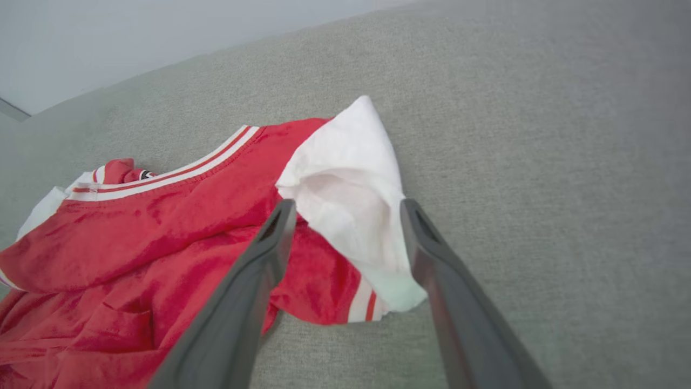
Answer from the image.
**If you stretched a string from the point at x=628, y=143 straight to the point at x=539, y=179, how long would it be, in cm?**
Best guess: 6.8 centimetres.

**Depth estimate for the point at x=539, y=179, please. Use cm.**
It's 16.8 centimetres away.

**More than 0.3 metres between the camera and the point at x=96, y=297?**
No.

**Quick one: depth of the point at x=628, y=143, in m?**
0.166 metres or so.

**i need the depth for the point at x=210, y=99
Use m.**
I'd estimate 0.298 metres.

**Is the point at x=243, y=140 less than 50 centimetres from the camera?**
Yes.

